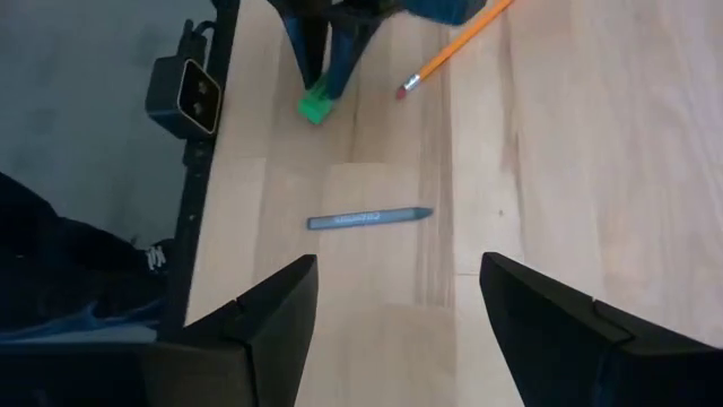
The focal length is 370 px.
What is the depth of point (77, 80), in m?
1.381
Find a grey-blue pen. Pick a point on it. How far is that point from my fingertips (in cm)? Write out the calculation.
Where the fingertips would meet: pixel (398, 267), depth: about 10.9 cm
Grey-blue pen: pixel (408, 214), depth: about 25.3 cm
Forward = object depth - fingertip depth = 25.3 - 10.9 = 14.4 cm
Right of the fingertips: about 2.1 cm
Down from the fingertips: about -1.3 cm
Straight-line distance = sqrt(forward^2 + right^2 + down^2) = sqrt(14.4^2 + 2.1^2 + (-1.3)^2) = 14.6 cm
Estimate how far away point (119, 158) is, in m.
1.263
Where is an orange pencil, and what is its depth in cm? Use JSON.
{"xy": [415, 79], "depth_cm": 27.8}
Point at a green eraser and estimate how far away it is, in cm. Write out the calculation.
Location: (314, 105)
Opposite edges: (307, 90), (330, 109)
Size in the image = sqrt((330 - 307)^2 + (109 - 90)^2) = 30 px
True size: about 2.1 cm
Distance from the camera = focal length * true size / size in the image = 370 * 2.1 / 30 = 25.9 cm
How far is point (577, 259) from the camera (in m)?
0.236
